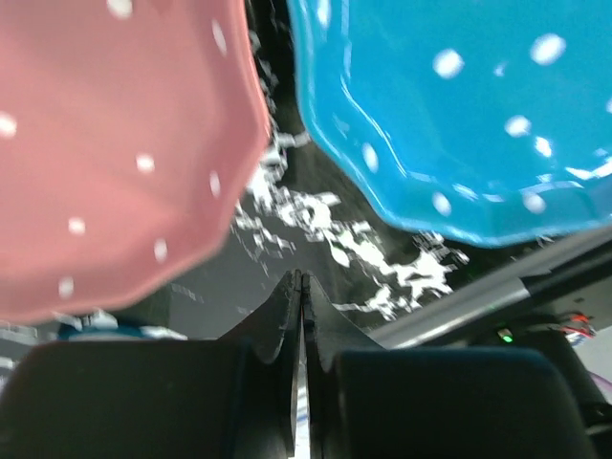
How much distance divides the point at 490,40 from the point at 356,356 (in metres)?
0.114

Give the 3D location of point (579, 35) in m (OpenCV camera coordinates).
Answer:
(0.083, -0.060, 0.112)

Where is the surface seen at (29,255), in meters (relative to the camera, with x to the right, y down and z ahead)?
(-0.110, 0.009, 0.146)

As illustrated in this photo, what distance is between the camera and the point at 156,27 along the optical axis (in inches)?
3.81

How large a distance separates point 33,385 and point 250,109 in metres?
0.090

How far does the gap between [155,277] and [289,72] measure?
0.093 metres

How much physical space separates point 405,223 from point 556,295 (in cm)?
17.5

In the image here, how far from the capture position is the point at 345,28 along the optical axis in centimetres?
10.2

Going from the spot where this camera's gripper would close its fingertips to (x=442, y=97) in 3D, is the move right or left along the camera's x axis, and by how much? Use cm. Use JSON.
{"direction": "right", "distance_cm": 4.6}

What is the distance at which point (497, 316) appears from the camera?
262 mm

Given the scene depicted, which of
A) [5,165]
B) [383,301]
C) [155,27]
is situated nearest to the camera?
[155,27]

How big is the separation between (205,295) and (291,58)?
0.439ft

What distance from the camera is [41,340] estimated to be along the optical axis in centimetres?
21.4

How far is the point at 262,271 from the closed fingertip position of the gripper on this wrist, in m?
0.049

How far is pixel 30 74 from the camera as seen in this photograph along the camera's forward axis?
0.103m

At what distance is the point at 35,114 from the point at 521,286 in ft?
0.887

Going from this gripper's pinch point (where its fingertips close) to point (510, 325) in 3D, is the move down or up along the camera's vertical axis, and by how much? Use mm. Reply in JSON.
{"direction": "down", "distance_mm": 45}

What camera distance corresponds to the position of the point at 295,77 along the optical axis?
0.119 m

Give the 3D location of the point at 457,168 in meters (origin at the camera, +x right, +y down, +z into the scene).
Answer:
(0.058, -0.025, 0.144)

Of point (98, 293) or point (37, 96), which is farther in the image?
point (98, 293)

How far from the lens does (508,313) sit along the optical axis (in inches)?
10.17

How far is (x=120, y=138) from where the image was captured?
0.119 metres

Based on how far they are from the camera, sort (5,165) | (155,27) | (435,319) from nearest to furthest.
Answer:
(155,27)
(5,165)
(435,319)

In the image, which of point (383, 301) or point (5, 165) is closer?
point (5, 165)

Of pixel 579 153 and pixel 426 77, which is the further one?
pixel 579 153

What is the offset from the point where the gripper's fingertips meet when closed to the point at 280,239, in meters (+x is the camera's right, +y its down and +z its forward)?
(-0.011, -0.016, 0.027)

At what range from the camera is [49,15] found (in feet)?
0.307
